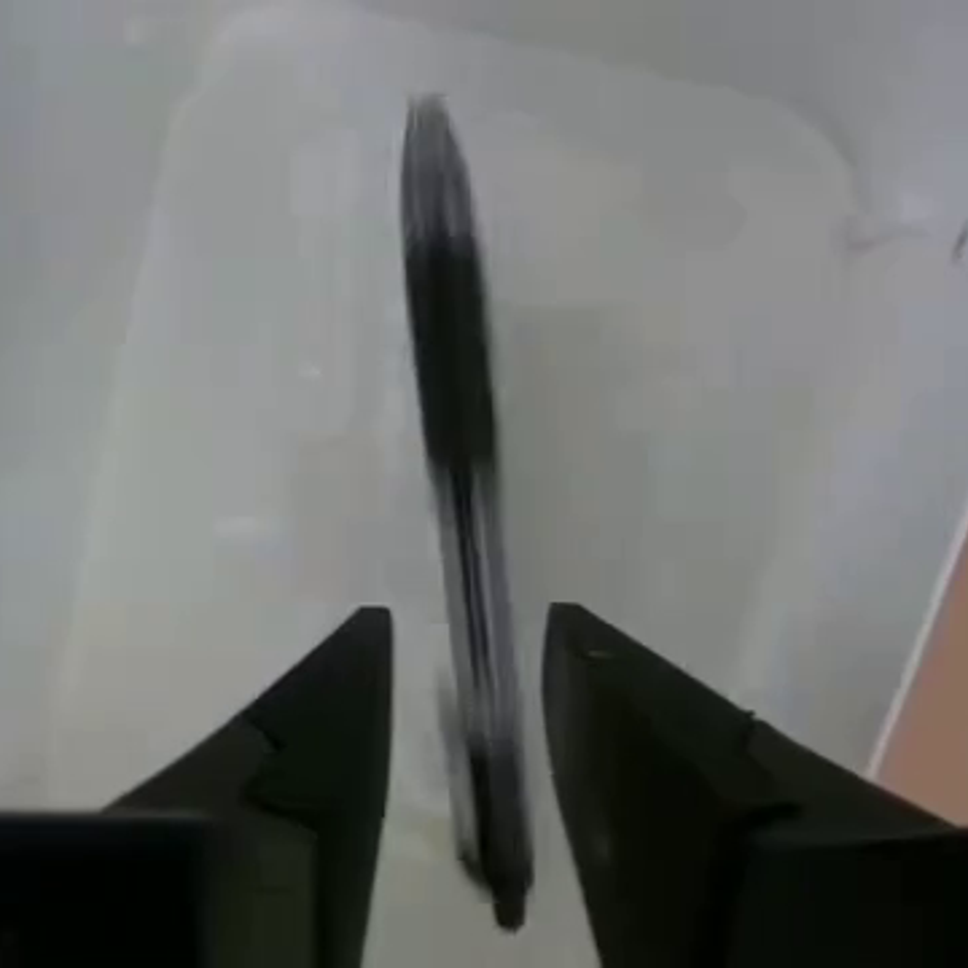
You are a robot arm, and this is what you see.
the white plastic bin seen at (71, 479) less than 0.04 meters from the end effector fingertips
no
